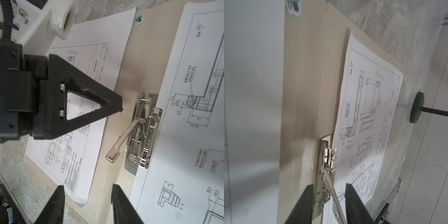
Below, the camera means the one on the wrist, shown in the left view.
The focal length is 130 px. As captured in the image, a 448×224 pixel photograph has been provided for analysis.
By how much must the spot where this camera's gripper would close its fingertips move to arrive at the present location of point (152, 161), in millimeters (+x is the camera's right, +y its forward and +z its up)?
(67, 77, -4)

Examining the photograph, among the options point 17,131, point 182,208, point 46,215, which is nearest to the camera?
point 46,215

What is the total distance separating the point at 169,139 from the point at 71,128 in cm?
11.6

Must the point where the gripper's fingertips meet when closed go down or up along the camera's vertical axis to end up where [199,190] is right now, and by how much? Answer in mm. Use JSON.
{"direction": "down", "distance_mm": 22}

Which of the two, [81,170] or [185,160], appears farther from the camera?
[81,170]

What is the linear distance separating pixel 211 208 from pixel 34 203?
334mm

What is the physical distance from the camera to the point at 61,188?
0.263ft

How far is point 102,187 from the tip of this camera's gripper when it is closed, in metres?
0.117

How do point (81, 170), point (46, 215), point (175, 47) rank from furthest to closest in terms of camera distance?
point (81, 170)
point (175, 47)
point (46, 215)

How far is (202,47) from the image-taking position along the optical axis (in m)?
0.160

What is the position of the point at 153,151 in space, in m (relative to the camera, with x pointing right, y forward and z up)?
(0.049, 0.168, -0.047)

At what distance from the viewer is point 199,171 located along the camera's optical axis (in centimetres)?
14.7

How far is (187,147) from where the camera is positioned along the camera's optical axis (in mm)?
154

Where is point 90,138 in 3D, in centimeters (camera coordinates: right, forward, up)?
(-3.9, 21.2, -4.3)

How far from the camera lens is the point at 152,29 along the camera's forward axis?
18.7 cm

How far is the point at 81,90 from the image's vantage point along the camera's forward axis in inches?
5.09

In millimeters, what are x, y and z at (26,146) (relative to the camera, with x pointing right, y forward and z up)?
(-232, 301, -89)

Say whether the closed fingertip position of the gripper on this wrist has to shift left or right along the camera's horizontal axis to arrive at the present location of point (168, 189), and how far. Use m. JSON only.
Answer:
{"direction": "right", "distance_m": 0.082}

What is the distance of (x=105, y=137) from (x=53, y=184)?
157 millimetres

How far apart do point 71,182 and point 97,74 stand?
0.191 metres

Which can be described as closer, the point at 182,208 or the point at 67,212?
the point at 182,208

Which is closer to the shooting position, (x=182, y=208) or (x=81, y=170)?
(x=182, y=208)

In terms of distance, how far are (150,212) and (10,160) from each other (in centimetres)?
40.9

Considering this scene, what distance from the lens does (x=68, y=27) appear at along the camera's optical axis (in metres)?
0.139

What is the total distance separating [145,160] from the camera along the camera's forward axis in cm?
17.0

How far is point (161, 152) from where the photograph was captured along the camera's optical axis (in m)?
0.164

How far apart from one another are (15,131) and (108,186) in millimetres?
156
